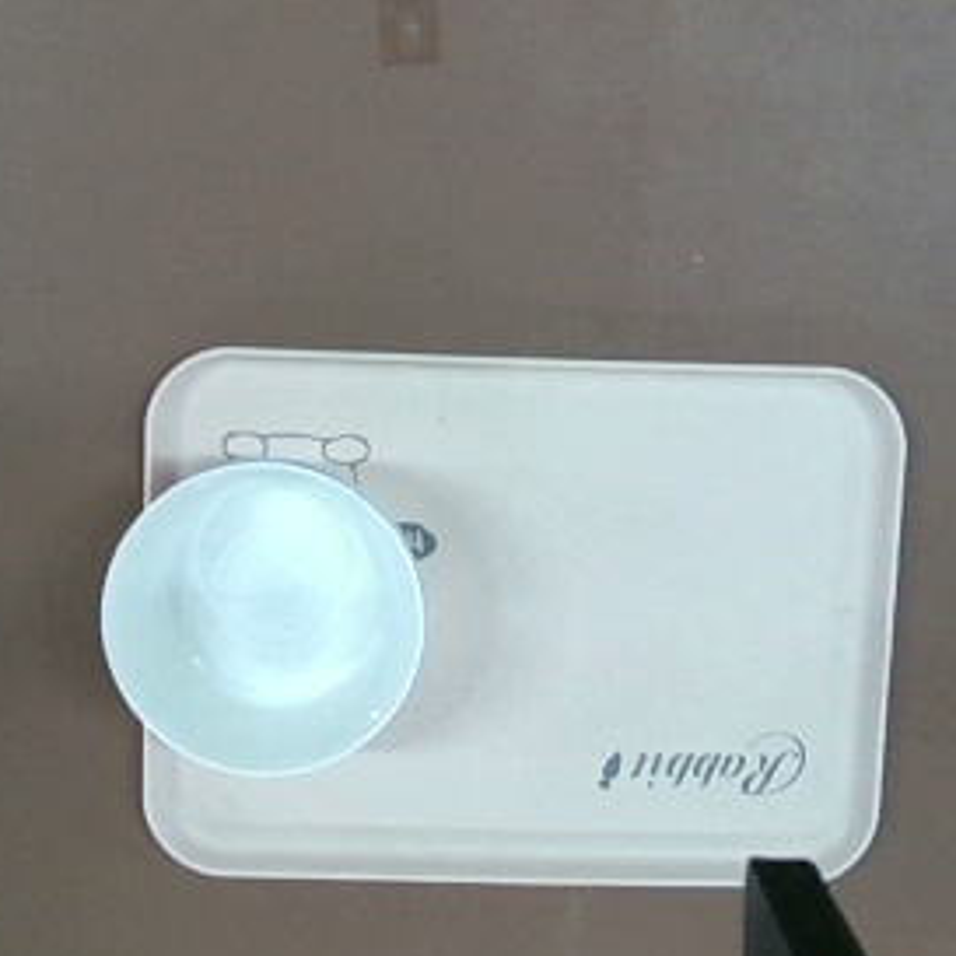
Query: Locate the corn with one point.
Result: I'd need a view that shows the corn, and this one doesn't.
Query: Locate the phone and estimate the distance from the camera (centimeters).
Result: I don't see the phone anywhere in the frame.
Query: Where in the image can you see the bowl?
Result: (260, 611)
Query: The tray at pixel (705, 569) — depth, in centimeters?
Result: 56.0 cm or so.
